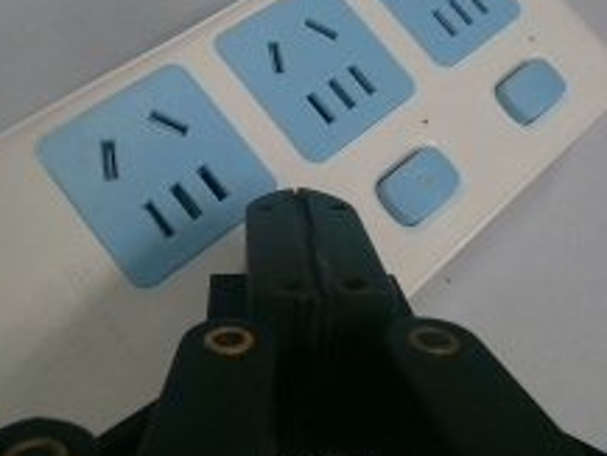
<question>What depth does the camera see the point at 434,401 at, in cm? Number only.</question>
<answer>6.5</answer>
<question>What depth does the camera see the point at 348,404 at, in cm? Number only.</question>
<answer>8.0</answer>
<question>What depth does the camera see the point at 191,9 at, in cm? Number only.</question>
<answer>15.7</answer>
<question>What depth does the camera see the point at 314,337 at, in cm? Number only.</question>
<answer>7.8</answer>
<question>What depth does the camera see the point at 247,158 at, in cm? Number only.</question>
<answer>11.7</answer>
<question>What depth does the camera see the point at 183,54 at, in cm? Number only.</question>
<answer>12.0</answer>
